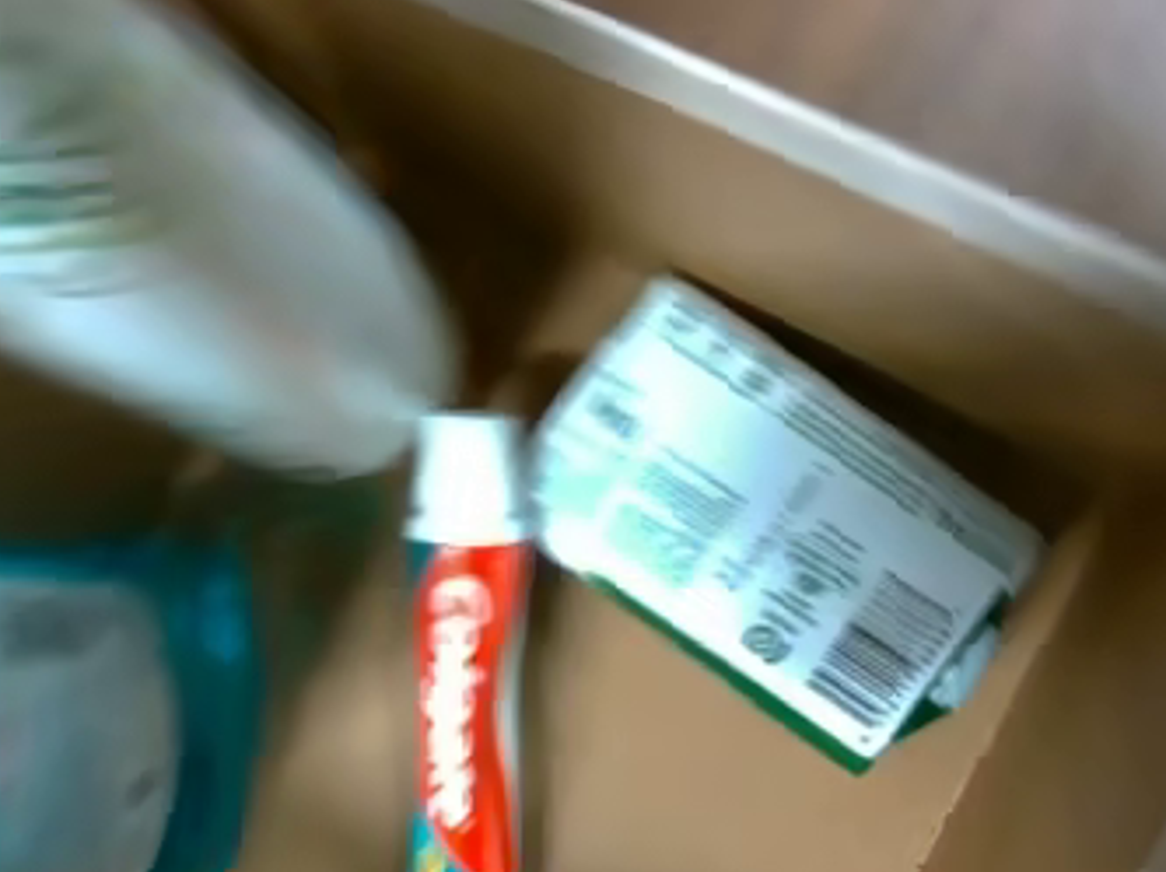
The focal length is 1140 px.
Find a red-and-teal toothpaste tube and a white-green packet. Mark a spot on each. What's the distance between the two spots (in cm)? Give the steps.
Red-and-teal toothpaste tube: at (456, 814), depth ≈ 21.8 cm
White-green packet: at (789, 548), depth ≈ 20.9 cm
Difference across the image ≈ 8.0 cm
Depth difference = 21.8 - 20.9 = 0.9 cm
Straight-line distance = √(difference across the image² + depth difference²) = √(8.0² + 0.9²) = 8.1 cm
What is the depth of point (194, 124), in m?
0.104
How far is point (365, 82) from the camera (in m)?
0.194
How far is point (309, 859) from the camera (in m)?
0.249
